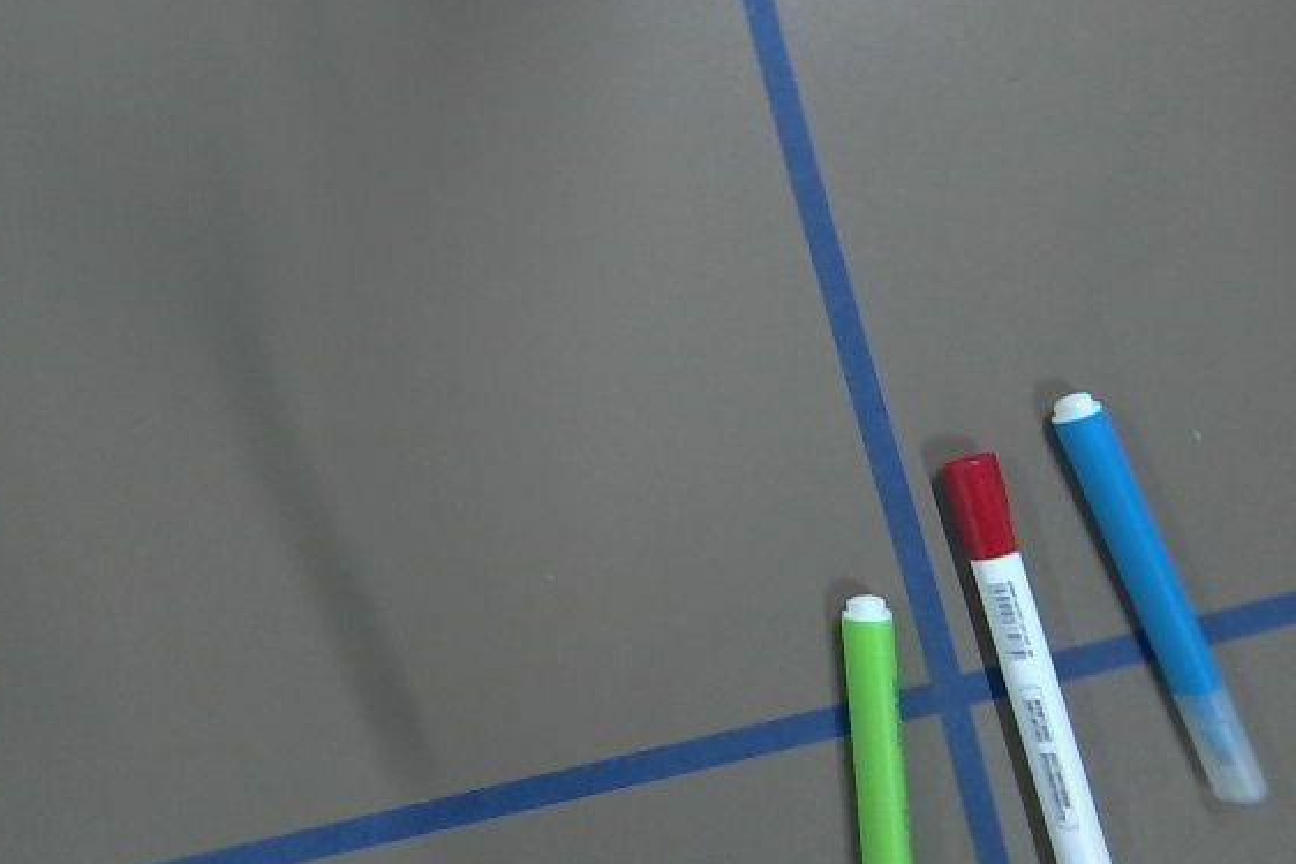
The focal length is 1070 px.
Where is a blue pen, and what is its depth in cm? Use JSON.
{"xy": [1089, 436], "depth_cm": 33.2}
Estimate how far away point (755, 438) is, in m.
0.347
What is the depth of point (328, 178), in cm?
35.4
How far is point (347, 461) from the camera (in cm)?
35.0
